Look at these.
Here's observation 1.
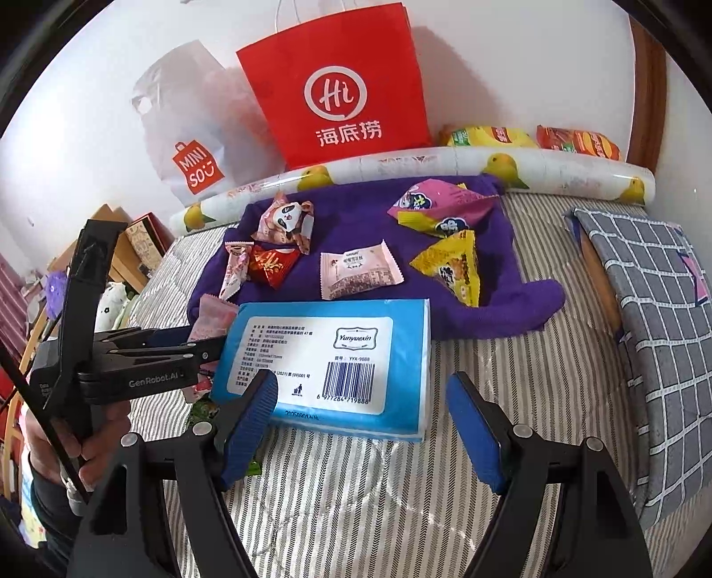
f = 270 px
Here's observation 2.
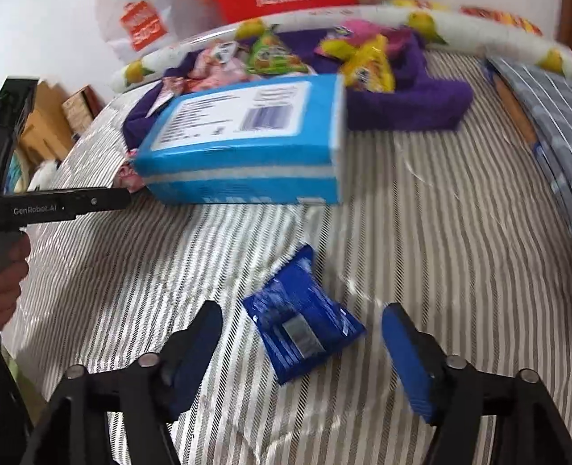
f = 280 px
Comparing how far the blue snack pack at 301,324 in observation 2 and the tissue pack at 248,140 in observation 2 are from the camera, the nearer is the blue snack pack.
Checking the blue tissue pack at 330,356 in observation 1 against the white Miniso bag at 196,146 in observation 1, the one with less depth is the blue tissue pack.
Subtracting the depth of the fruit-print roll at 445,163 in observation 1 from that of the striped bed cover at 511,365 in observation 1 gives -4 inches.
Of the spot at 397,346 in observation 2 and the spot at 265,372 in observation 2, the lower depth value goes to the spot at 397,346 in observation 2.
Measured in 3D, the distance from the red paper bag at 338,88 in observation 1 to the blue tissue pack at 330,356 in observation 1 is 13 inches.
